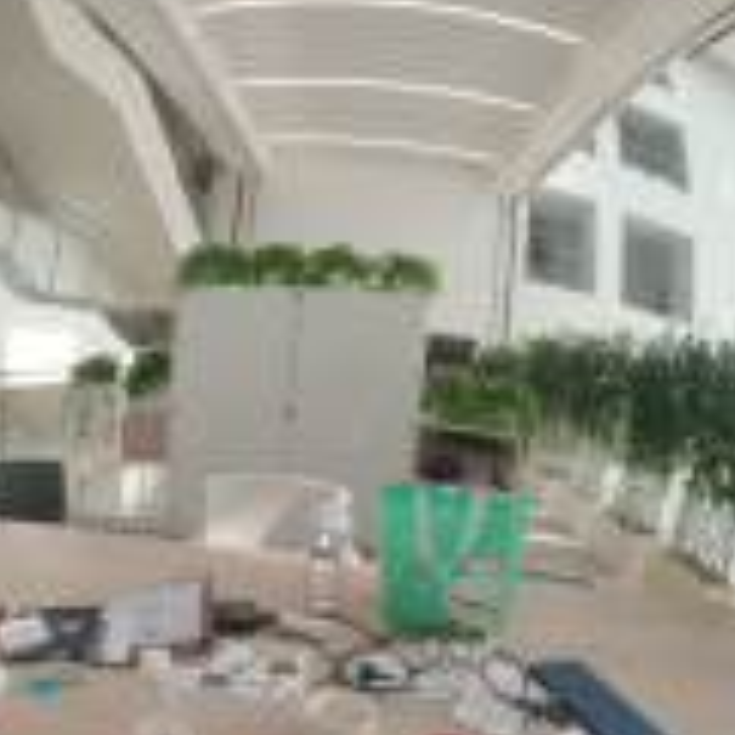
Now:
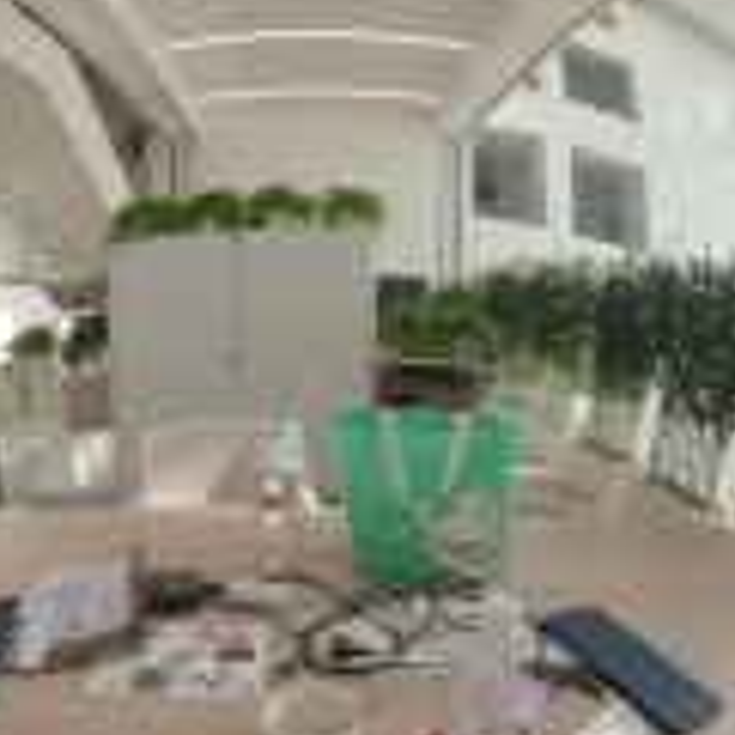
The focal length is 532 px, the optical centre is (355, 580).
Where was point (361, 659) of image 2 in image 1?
[381, 681]
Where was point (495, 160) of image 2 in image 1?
[549, 223]
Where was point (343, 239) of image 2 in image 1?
[397, 305]
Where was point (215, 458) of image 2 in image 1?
[271, 508]
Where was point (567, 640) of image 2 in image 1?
[547, 683]
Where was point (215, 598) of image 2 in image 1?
[269, 625]
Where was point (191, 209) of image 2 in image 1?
[257, 261]
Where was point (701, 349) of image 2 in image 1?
[726, 429]
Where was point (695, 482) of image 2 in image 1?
[713, 559]
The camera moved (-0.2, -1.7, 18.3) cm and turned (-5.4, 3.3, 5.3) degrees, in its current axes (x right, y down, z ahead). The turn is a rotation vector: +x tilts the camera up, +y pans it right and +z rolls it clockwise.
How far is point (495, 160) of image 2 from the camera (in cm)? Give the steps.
Same point in image 1: (549, 223)
Lens distortion: too large to triangulate
Depth by eye ≈ 547.7 cm
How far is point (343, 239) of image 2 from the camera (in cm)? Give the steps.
Same point in image 1: (397, 305)
Lens distortion: too large to triangulate
Depth by eye ≈ 245.4 cm
